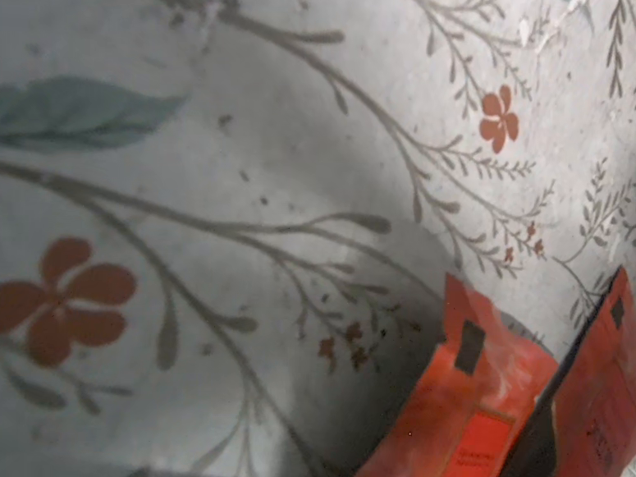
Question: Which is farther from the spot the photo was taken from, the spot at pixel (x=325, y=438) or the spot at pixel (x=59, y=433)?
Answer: spot at pixel (x=325, y=438)

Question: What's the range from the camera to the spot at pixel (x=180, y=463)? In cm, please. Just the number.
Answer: 9.3

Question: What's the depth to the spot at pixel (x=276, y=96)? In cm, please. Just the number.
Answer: 8.9

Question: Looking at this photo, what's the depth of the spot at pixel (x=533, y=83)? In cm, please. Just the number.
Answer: 12.4

